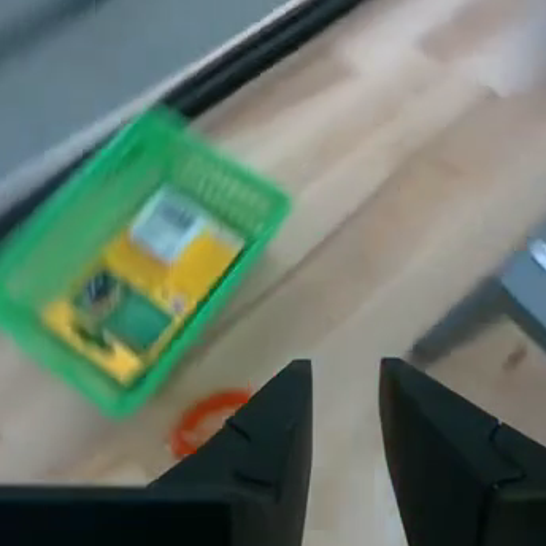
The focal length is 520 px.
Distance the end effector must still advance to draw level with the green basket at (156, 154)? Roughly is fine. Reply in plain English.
It's 23 cm.
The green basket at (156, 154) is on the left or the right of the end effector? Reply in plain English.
The answer is left.
